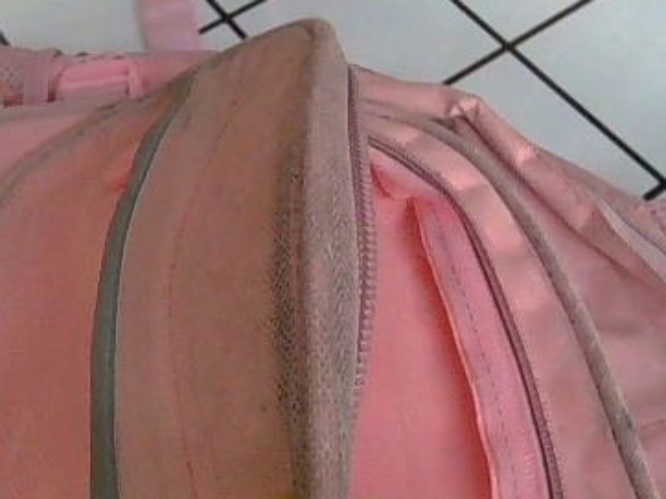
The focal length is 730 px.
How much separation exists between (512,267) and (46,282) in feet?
0.47

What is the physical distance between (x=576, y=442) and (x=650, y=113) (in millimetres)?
207

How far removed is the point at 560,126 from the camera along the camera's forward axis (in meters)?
0.34

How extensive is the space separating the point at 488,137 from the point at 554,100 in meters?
0.12

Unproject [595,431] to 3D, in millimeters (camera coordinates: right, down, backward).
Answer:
(69, 48, -193)

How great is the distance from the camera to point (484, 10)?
0.38 meters

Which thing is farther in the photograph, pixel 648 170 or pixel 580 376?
pixel 648 170

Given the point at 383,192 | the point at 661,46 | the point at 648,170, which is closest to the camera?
the point at 383,192

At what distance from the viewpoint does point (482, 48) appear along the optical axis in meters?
0.36

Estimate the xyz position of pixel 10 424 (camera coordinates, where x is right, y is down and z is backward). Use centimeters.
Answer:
(-9.6, 5.2, -21.0)

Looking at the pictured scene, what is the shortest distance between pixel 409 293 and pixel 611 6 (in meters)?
0.24

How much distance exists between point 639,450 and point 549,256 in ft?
0.19

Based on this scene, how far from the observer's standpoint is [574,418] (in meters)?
0.19

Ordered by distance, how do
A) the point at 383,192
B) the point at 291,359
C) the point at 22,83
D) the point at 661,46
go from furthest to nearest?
1. the point at 661,46
2. the point at 22,83
3. the point at 383,192
4. the point at 291,359

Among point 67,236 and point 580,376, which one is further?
point 67,236

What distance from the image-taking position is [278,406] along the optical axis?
0.10m

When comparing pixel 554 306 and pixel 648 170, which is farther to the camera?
pixel 648 170

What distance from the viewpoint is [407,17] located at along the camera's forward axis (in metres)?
0.37

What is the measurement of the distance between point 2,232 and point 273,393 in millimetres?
177

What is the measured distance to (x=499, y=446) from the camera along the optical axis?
18.5 cm

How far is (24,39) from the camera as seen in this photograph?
36.7 centimetres

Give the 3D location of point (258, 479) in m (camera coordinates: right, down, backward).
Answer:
(-0.010, 0.032, -0.099)

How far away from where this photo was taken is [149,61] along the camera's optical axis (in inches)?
11.71
